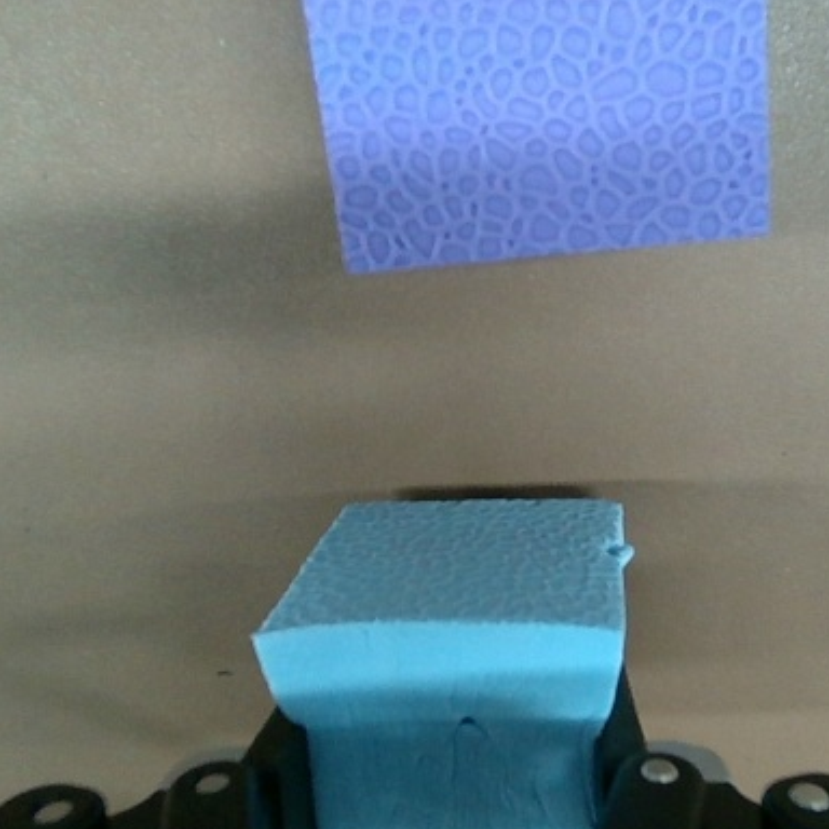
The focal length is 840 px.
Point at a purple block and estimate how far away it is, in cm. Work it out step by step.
Pixel: (532, 72)
Endpoints: (317, 84), (768, 76)
Apparent size = √((768 - 317)² + (84 - 76)²) = 451 px
Physical size ≈ 5.6 cm
Distance = focal length · physical size / apparent size = 840 · 5.6 / 451 = 10.4 cm
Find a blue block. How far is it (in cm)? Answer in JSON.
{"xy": [447, 704], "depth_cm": 13.1}
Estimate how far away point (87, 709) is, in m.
0.209
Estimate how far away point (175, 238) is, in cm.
17.1
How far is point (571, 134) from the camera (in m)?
0.104
